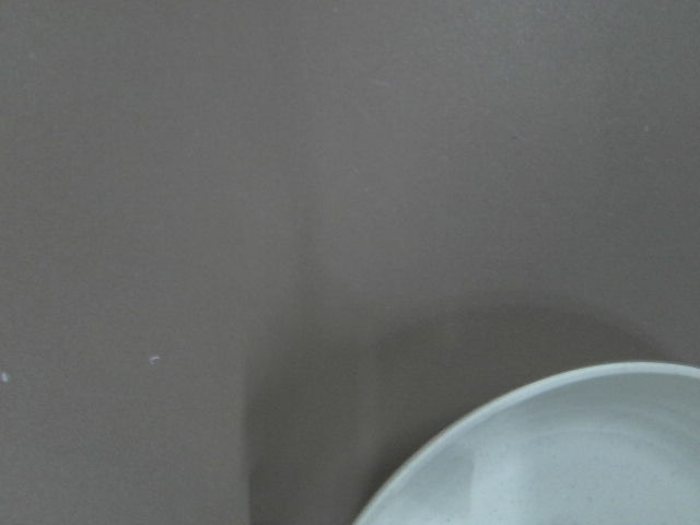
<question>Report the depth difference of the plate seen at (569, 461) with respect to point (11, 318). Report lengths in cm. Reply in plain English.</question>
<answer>Subtracting the depth of point (11, 318) from that of the plate seen at (569, 461) gives 2.7 centimetres.</answer>
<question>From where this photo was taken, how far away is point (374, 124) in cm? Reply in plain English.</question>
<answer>Point (374, 124) is at a depth of 16.1 centimetres.</answer>
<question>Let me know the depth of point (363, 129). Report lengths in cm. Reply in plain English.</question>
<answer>In camera coordinates, point (363, 129) has a depth of 16.0 centimetres.</answer>
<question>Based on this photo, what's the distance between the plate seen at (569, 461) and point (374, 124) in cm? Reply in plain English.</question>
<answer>Straight-line distance, the plate seen at (569, 461) to point (374, 124): 12.8 centimetres.</answer>
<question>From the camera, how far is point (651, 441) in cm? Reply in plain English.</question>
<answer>The depth at point (651, 441) is 17.2 centimetres.</answer>
